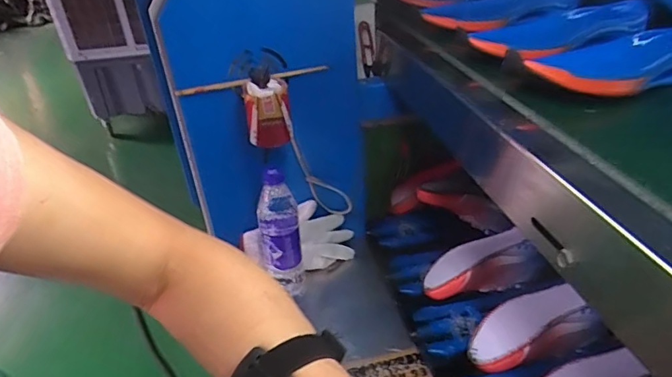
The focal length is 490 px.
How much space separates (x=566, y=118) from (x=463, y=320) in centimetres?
40.1

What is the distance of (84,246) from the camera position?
28.0 centimetres

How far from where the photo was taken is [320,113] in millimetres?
895

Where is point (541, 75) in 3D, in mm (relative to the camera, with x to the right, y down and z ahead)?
(210, -115, 494)

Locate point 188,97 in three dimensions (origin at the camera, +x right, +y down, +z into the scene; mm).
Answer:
(-226, -140, 758)

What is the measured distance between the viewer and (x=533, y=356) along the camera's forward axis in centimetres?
70.3

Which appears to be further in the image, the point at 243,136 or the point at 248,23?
the point at 248,23

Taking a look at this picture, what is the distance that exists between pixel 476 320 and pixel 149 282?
59.1 cm

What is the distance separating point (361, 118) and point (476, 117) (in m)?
0.359

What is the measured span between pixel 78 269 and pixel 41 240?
3.3 cm

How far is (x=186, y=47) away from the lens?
1.018 meters

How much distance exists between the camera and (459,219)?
3.122 feet

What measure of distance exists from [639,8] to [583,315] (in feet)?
1.396

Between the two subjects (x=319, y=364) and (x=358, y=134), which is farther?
(x=358, y=134)

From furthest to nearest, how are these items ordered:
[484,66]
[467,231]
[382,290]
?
[467,231]
[382,290]
[484,66]

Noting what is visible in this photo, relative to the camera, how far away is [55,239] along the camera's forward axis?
0.263m

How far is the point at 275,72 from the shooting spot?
0.755 metres

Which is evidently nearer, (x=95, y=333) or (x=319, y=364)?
(x=319, y=364)

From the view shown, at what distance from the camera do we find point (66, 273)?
287 millimetres

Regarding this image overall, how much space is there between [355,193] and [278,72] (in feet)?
1.030

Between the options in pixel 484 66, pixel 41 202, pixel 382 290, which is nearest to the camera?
pixel 41 202

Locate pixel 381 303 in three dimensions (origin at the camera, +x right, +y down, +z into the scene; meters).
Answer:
(0.077, 0.194, 0.824)

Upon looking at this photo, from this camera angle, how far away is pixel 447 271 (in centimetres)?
82.2
